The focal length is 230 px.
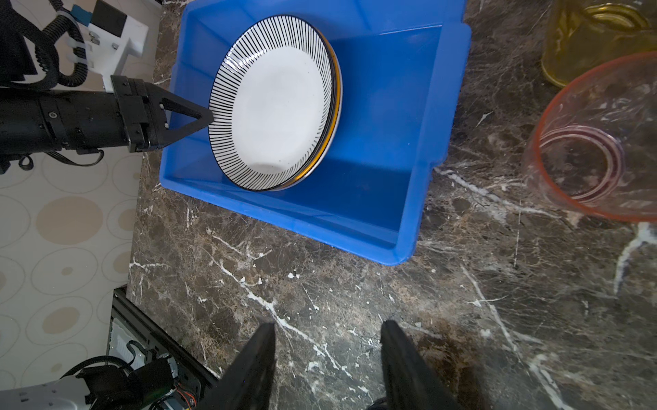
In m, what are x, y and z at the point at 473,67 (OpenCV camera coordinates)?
(0.149, -0.130, 0.236)

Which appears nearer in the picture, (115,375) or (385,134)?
(385,134)

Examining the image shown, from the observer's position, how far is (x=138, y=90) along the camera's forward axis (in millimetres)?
256

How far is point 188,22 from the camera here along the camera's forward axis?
325mm

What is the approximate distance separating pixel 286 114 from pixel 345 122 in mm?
86

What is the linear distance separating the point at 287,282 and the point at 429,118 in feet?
0.91

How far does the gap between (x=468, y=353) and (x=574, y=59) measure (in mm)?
248

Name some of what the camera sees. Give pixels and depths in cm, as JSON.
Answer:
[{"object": "pink tumbler", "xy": [596, 142], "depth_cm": 19.0}, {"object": "translucent yellow tumbler", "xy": [585, 45], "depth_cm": 14.7}]

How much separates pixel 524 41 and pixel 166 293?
69.1cm

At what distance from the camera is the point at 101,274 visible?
588 millimetres

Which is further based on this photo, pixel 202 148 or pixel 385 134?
pixel 202 148

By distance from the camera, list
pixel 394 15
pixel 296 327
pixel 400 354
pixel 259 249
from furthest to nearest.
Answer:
pixel 259 249 → pixel 296 327 → pixel 394 15 → pixel 400 354

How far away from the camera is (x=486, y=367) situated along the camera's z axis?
222 millimetres

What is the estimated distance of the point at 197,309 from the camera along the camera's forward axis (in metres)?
0.44

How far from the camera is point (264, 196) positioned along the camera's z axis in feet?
1.06

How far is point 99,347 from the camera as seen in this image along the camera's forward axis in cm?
61.2

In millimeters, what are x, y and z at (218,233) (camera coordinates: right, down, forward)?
(-202, 52, 421)

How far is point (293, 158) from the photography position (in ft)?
0.98
